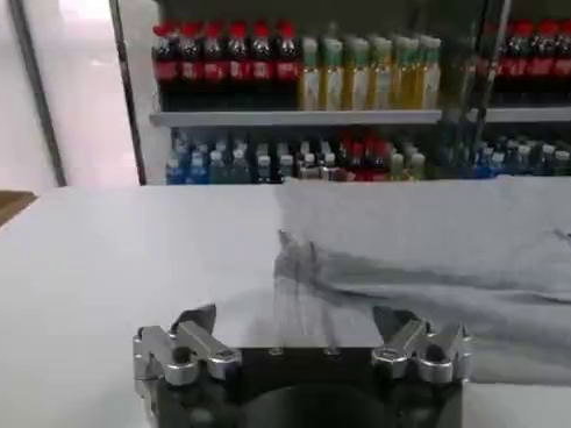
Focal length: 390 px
real distance the table at (63, 291) to point (347, 180): 106.5 centimetres
the table at (63, 291) or point (358, 119) in front: the table at (63, 291)
Distance (the shirt at (458, 262), point (113, 244)): 30.7 centimetres
depth at point (250, 35): 111.3 centimetres
spatial distance point (250, 35) to point (136, 86): 35.8 centimetres
viewer distance to point (347, 180): 127.1 centimetres
closer one (the shirt at (458, 262), point (136, 86)): the shirt at (458, 262)
